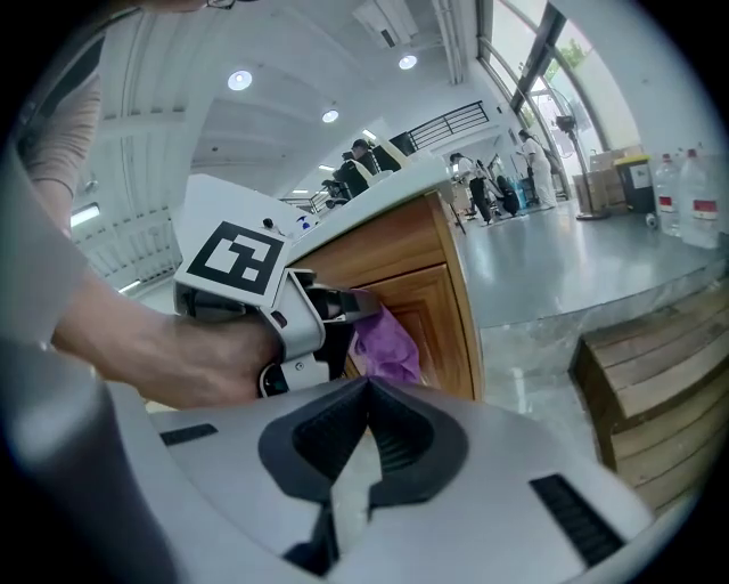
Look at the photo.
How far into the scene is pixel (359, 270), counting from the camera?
roughly 23.0 cm
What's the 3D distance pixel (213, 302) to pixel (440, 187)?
roughly 20.7 cm
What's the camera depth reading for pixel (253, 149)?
roughly 478.1 cm
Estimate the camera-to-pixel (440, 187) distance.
roughly 14.2 cm
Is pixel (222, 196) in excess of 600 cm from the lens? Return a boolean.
false
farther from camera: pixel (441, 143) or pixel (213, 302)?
pixel (441, 143)
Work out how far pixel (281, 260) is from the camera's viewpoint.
roughly 11.7 cm
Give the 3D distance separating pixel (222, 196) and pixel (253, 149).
roughly 411.4 cm
